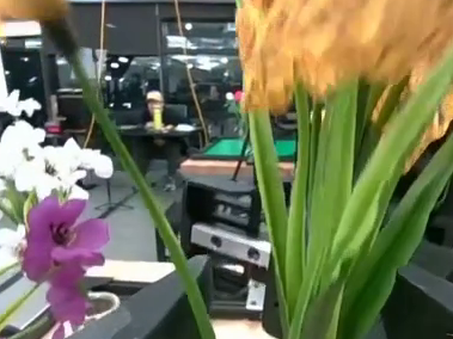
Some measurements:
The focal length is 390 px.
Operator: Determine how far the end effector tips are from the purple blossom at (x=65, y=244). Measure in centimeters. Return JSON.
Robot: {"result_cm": 12.0}
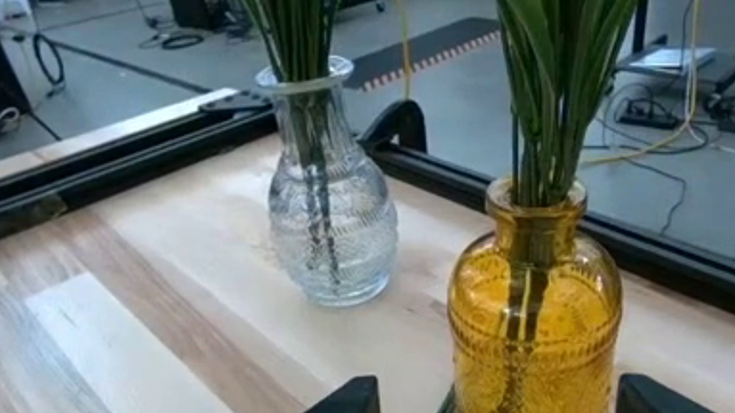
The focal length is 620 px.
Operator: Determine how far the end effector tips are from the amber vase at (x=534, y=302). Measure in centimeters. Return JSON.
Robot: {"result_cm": 10.6}
